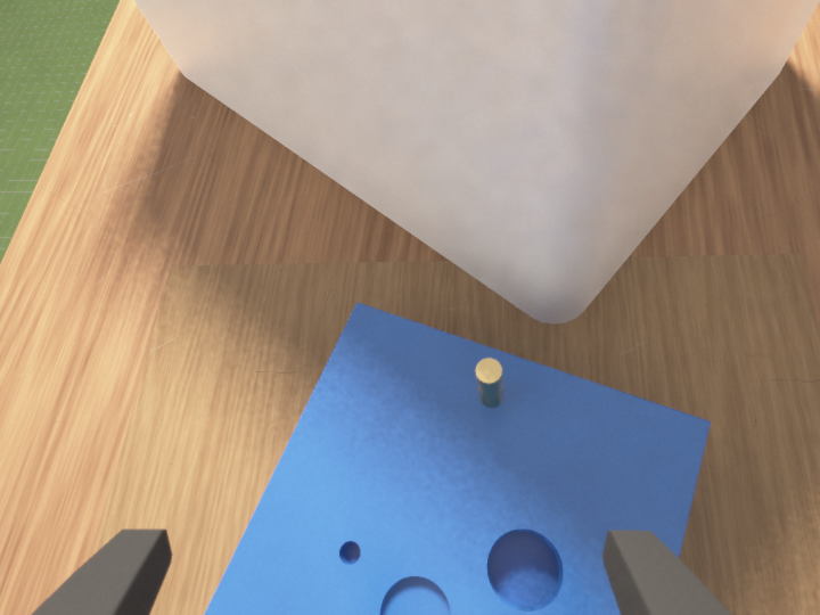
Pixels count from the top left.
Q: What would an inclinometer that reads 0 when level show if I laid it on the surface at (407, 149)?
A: Approx. 90 degrees.
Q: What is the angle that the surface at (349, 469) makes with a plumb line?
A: Approx. 90 degrees.
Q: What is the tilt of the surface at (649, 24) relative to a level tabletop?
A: Approx. 90 degrees.
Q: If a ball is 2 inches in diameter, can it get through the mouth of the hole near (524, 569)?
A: No.
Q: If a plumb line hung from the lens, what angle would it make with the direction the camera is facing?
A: Approx. 26 degrees.
